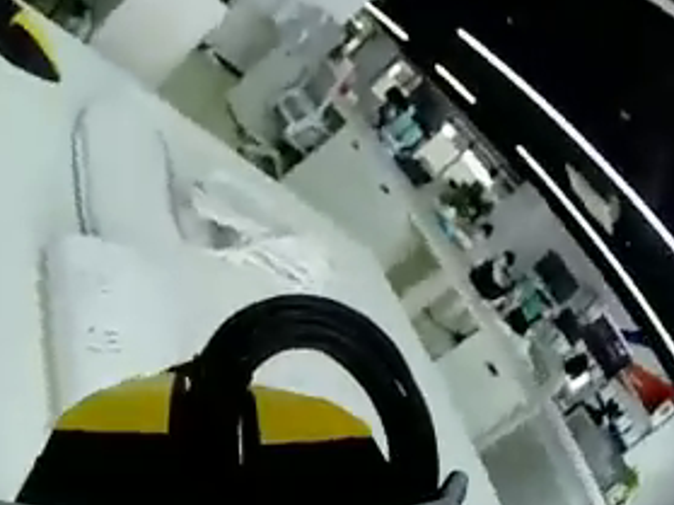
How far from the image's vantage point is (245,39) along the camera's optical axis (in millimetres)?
4650

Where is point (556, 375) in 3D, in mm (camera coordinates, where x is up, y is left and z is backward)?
(-1062, -1862, -3930)

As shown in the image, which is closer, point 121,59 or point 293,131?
point 121,59

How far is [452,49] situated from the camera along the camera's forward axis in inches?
225.61

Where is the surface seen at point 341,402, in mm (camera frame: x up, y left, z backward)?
(-177, -12, -593)

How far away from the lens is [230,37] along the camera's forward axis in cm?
458.6

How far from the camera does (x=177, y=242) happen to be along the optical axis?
0.499 m

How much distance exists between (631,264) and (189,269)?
6154 mm

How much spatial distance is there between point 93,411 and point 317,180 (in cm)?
318.3

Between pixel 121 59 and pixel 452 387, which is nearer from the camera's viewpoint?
pixel 121 59

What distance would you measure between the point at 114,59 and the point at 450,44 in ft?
15.631

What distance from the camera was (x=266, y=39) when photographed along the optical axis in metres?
4.688

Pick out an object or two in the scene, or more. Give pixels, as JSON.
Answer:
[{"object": "black cable", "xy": [320, 353]}]

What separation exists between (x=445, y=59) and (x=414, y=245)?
3.590 m

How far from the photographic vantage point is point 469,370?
7.687ft

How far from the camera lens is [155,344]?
322 mm

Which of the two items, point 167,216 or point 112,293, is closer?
point 112,293

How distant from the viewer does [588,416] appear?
358.9 cm
